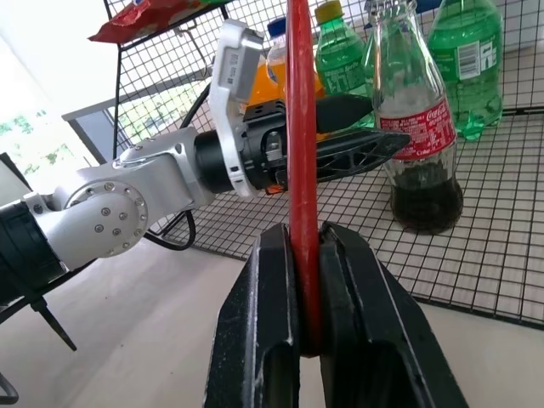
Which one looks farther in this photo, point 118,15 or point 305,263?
point 118,15

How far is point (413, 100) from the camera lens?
0.713 ft

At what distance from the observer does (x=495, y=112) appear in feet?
1.069

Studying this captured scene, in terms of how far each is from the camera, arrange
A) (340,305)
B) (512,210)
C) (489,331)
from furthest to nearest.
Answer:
(512,210) → (489,331) → (340,305)

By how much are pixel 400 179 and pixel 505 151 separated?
0.135 metres

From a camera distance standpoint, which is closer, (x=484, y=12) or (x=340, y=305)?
(x=340, y=305)

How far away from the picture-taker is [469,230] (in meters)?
0.256

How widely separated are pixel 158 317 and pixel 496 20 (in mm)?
397

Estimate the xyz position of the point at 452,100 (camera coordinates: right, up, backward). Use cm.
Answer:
(18.2, 10.2, -32.7)

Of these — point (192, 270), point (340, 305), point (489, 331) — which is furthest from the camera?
point (192, 270)

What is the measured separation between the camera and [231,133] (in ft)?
0.718

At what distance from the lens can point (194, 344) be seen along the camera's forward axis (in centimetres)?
26.9

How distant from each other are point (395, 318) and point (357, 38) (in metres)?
0.364

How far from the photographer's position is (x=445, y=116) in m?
0.225

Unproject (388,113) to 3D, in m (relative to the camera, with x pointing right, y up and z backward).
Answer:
(0.082, 0.061, -0.226)

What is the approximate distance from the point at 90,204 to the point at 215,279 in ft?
0.477

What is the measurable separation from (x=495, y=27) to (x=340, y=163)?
20.1cm

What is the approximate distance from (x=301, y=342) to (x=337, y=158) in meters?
0.165

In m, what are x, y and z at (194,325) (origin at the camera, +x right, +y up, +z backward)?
(-0.063, -0.104, -0.284)

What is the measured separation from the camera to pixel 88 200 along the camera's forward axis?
212mm

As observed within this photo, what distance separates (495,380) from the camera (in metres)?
0.175

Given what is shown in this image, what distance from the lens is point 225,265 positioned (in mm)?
329

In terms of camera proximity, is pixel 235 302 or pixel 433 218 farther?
pixel 433 218
